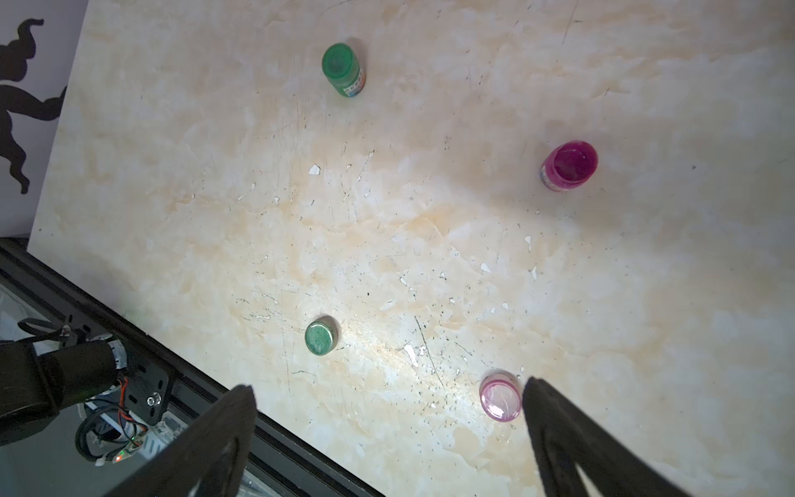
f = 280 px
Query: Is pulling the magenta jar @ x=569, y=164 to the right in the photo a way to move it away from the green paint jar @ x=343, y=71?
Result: Yes
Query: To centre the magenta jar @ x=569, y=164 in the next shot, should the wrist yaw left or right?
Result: Right
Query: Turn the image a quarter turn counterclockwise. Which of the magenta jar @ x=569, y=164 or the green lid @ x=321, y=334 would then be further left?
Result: The magenta jar
